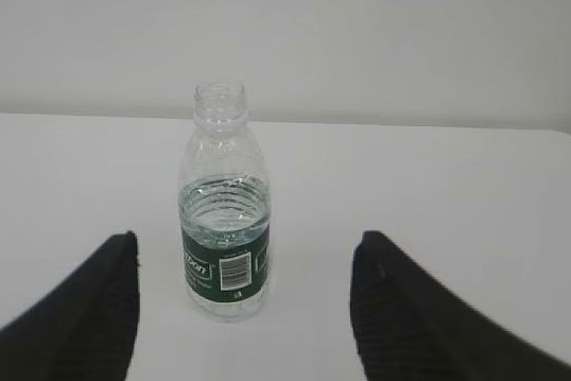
1. Not the length, the width: how wide is the bottle at pixel <226, 225> (mm)? Format: JSON
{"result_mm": 59}
